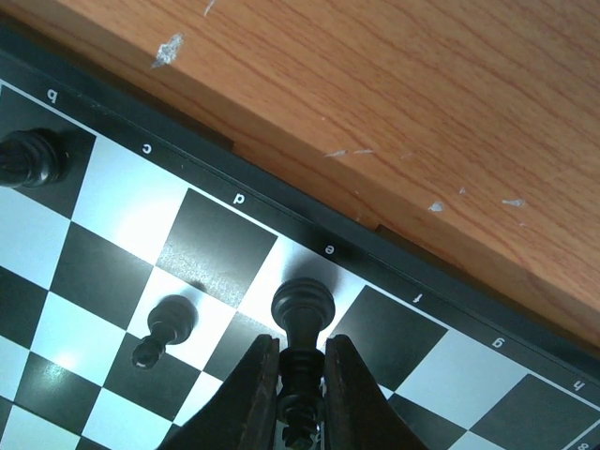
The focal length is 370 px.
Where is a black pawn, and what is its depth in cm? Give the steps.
Location: (172, 321)
Opposite edges: (132, 361), (190, 304)
Span in the image = √((190 - 132)² + (361 - 304)²) = 81 px
Actual span ≈ 2.6 cm
Distance from the camera = focal length · actual span / span in the image = 370 · 2.6 / 81 = 11.9 cm
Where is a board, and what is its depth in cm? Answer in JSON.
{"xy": [157, 215], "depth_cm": 11.7}
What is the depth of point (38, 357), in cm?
14.4
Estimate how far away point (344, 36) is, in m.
0.109
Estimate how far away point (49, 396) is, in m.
0.151
